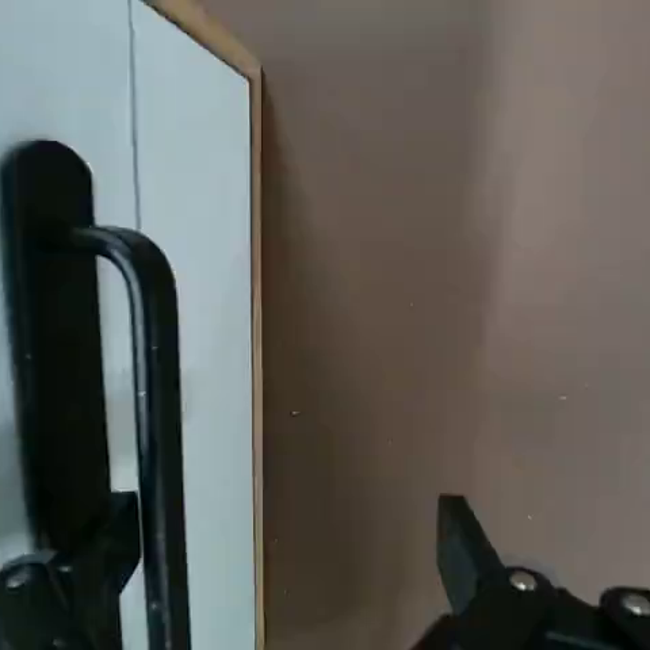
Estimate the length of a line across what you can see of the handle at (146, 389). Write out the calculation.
Physical size ≈ 9.4 cm
Edge pixels: (114, 228), (189, 599)
Apparent size = √((189 − 114)² + (599 − 228)²) = 379 px
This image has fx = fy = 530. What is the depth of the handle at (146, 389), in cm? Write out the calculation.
Distance = focal length × physical size / apparent size = 530 × 9.4 / 379 = 13.1 cm
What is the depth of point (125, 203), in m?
0.163
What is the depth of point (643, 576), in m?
0.258
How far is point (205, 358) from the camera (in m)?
0.223
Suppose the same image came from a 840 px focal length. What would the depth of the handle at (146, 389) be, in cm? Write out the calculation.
Distance = focal length × physical size / apparent size = 840 × 9.4 / 379 = 20.8 cm
